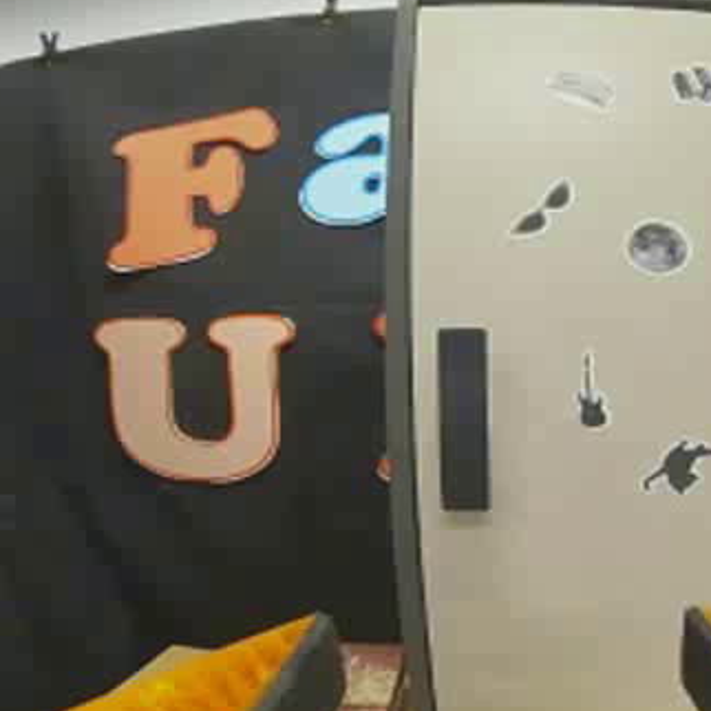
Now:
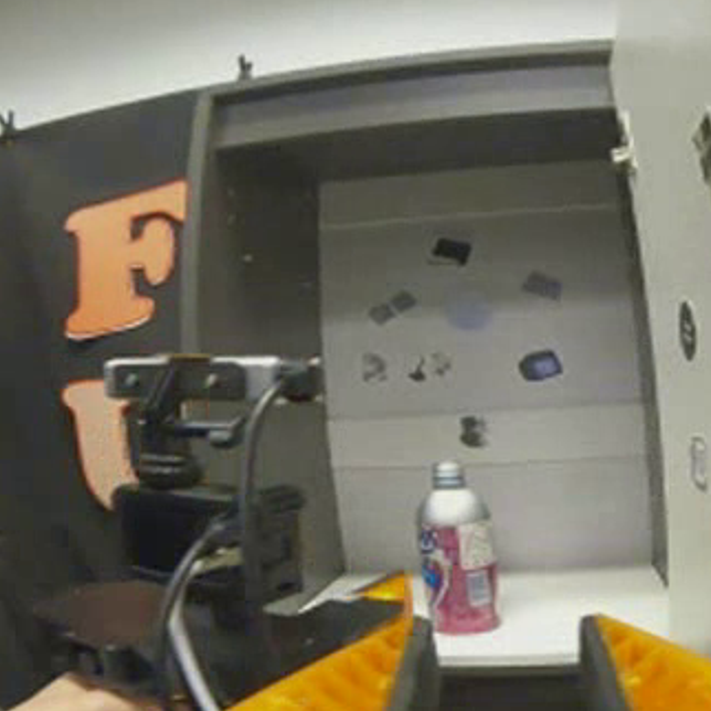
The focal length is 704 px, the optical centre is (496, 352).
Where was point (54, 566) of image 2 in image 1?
[64, 531]
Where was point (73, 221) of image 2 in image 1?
[124, 146]
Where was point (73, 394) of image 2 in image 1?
[109, 333]
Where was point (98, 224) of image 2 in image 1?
[153, 149]
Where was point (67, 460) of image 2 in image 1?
[95, 409]
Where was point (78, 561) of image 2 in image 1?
[91, 526]
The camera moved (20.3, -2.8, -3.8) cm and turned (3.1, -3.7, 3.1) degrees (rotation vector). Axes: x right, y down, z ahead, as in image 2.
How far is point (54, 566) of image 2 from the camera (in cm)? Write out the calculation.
Same point in image 1: (64, 531)
Lens distortion: too large to triangulate
Depth by eye ≈ 111.0 cm
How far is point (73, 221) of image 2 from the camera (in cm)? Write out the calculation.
Same point in image 1: (124, 146)
Lens distortion: too large to triangulate
Depth by eye ≈ 113.7 cm
